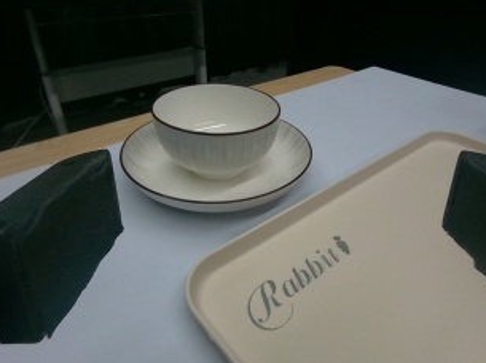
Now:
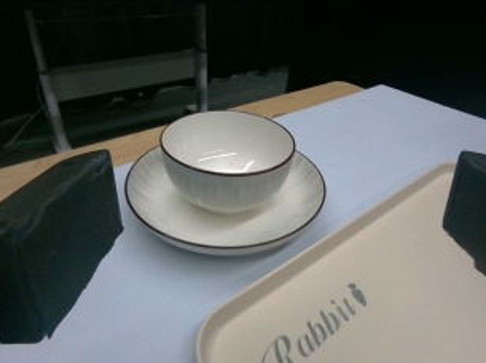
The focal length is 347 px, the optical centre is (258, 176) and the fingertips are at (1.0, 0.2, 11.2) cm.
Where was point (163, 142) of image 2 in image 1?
[154, 110]
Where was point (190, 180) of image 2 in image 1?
[180, 144]
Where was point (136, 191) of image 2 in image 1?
[131, 161]
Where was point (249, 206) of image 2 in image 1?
[238, 168]
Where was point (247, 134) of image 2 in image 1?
[234, 102]
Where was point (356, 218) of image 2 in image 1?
[340, 180]
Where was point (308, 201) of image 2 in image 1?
[296, 166]
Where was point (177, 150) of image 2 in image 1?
[169, 120]
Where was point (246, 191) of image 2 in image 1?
[233, 152]
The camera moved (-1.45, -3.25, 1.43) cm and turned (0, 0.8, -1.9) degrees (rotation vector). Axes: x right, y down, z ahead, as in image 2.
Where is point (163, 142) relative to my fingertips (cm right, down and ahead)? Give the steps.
Same point in image 1: (154, 110)
Lens distortion: small
With the camera's turn undone = (154, 110) rotated by (0, -0.8, 1.9) degrees = (151, 106)
Parallax in y = 106 - 142 = -36 px
Pixels from centre = 106 - 176 = -70 px
Depth = (focal length · move down - pixels from centre · move ahead) / parallax = (347 · (-3.25) - (-70) · 1.43) / (-36) = (-1127.75 - (-100.1)) / (-36) = -1027.65 / (-36) = 28.5 cm
Right of the camera = (x - centre x) · depth / focal length = (163 - 258) · 28.5 / 347 = -7.8 cm
Down from the camera = (y - centre y) · depth / focal length = (142 - 176) · 28.5 / 347 = -2.8 cm
From the fingertips = (right, down, depth) - fingertips = (-7.8, -2.8, 28.5) - (1.0, 0.2, 11.2) = (-8.8, -3.0, 17.3) cm
Between the fingers? no
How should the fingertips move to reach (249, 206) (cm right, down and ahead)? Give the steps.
Same point in image 1: (238, 168)
Lens distortion: small
With the camera's turn undone = (238, 168) rotated by (0, -0.8, 1.9) degrees = (233, 167)
Parallax in y = 167 - 206 = -39 px
Pixels from centre = 167 - 176 = -9 px
Depth = (focal length · move down - pixels from centre · move ahead) / parallax = (347 · (-3.25) - (-9) · 1.43) / (-39) = (-1127.75 - (-12.87)) / (-39) = -1114.88 / (-39) = 28.6 cm
Right of the camera = (x - centre x) · depth / focal length = (249 - 258) · 28.6 / 347 = -0.7 cm
Down from the camera = (y - centre y) · depth / focal length = (206 - 176) · 28.6 / 347 = 2.5 cm
From the fingertips = (right, down, depth) - fingertips = (-0.7, 2.5, 28.6) - (1.0, 0.2, 11.2) = (-1.7, 2.3, 17.4) cm
Between the fingers? no
